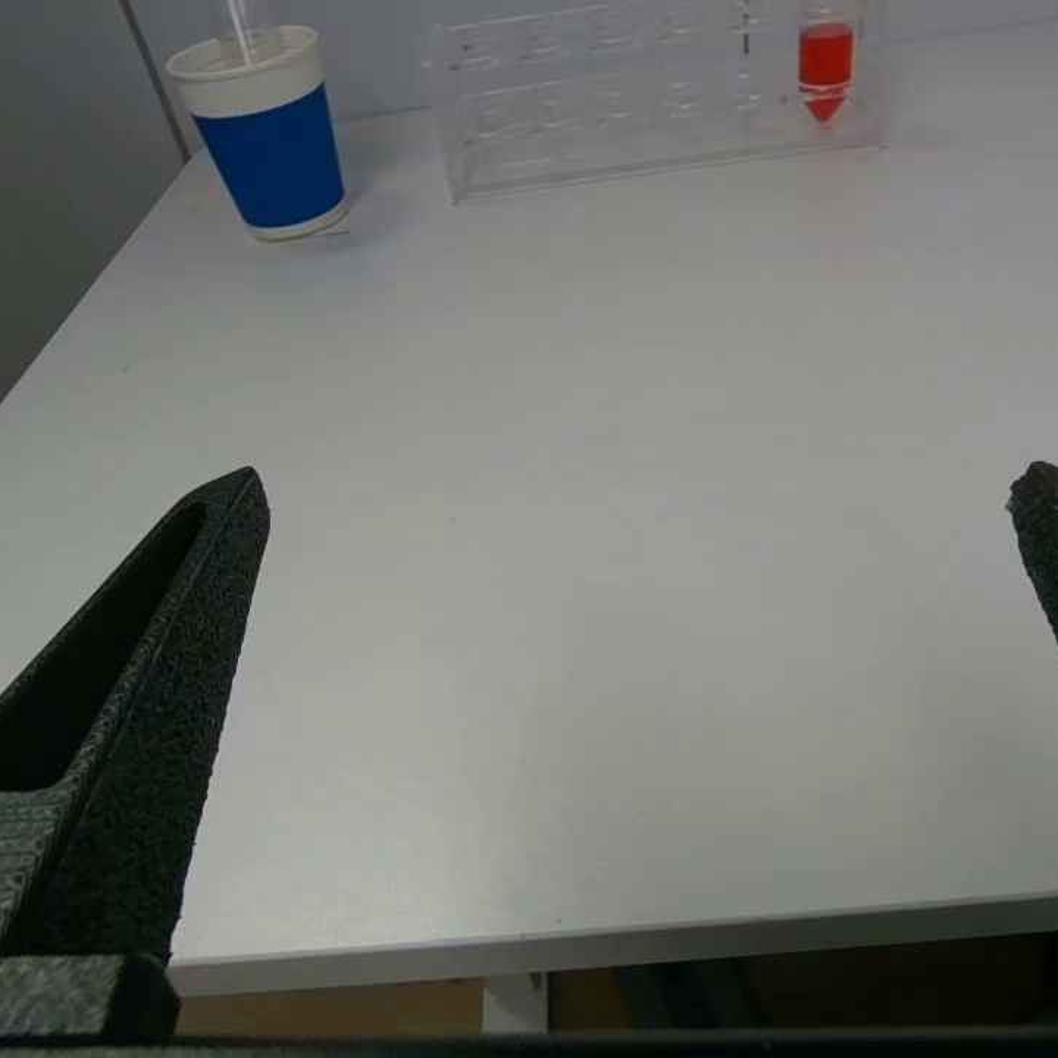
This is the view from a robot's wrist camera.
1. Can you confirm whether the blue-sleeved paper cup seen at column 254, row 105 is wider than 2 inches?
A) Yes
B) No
A
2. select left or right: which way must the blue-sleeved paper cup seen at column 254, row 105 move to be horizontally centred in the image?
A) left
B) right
B
